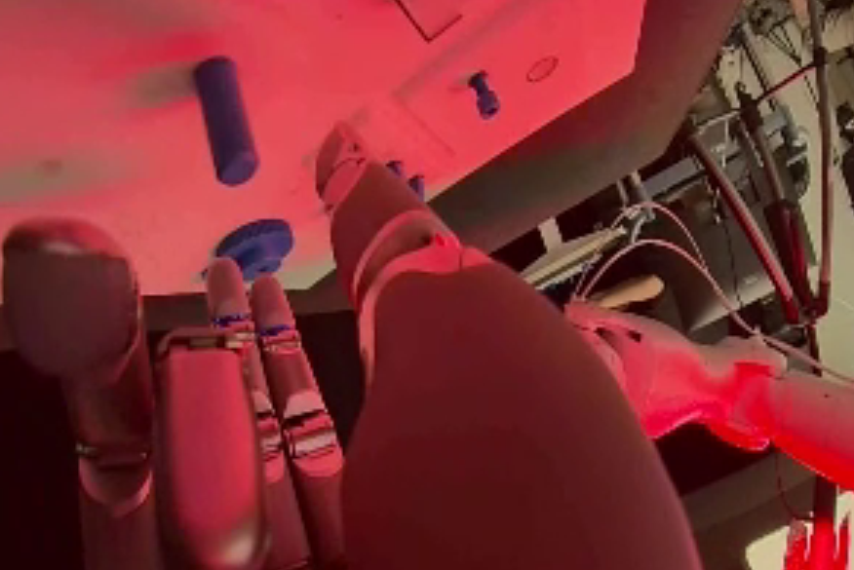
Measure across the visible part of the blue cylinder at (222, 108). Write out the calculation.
True size ≈ 4.2 cm
Opposite edges: (211, 60), (241, 182)
Apparent size = sqrt((241 - 211)^2 + (182 - 60)^2) = 126 px
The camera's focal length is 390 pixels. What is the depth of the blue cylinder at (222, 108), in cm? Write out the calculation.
Depth = focal length * true size / apparent size = 390 * 4.2 / 126 = 13.0 cm
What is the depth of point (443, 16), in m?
0.138
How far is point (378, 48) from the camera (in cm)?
16.6
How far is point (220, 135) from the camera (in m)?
0.119
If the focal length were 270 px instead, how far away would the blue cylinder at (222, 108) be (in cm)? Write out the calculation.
Depth = focal length * true size / apparent size = 270 * 4.2 / 126 = 9.0 cm
